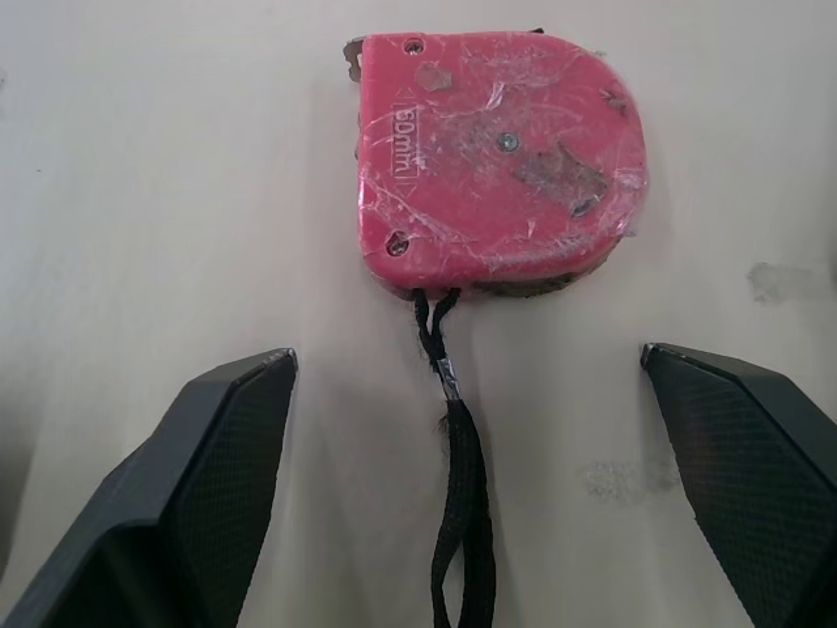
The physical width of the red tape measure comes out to 2.3in.
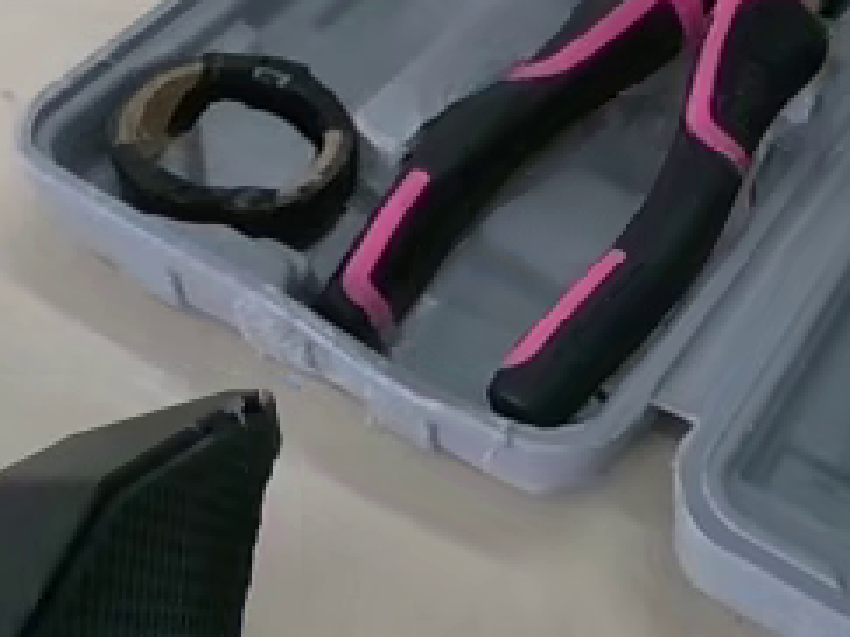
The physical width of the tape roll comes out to 1.7in.
